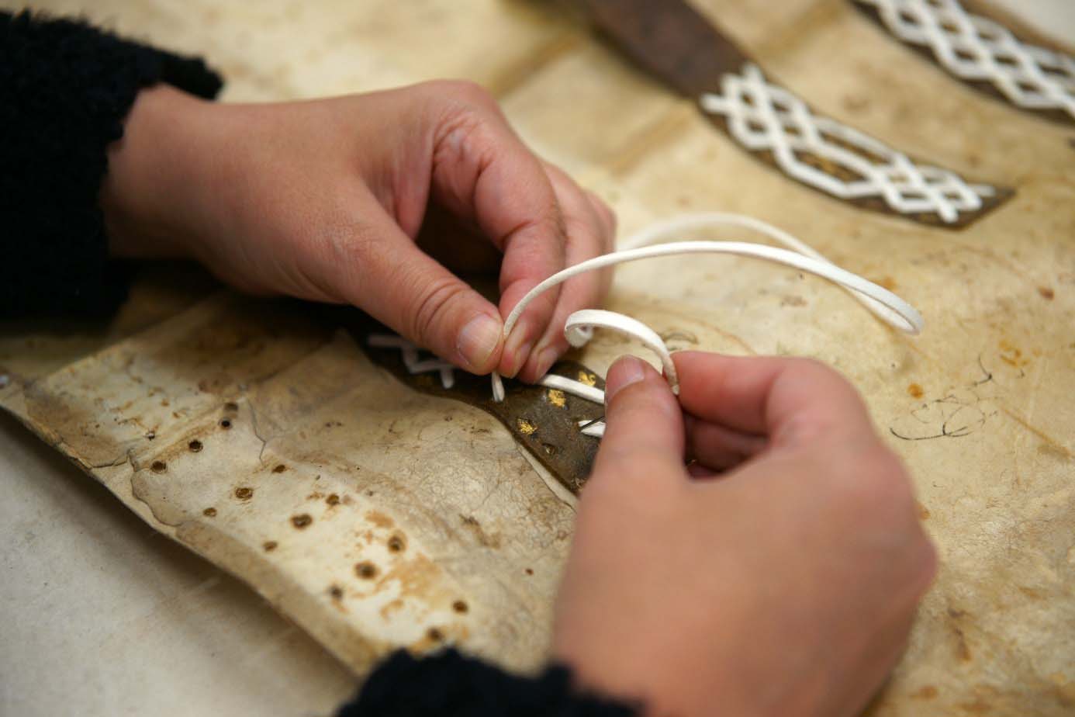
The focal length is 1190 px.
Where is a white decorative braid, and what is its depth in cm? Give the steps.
Location: (835, 148)
Endpoints: (706, 92), (975, 211)
Apparent size = √((975 - 706)² + (211 - 92)²) = 294 px
Real size ≈ 10.0 cm
Depth = focal length × real size / apparent size = 1190 × 10.0 / 294 = 40.5 cm
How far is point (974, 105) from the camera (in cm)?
42.4
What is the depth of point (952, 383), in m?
0.33
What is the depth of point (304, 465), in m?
0.31
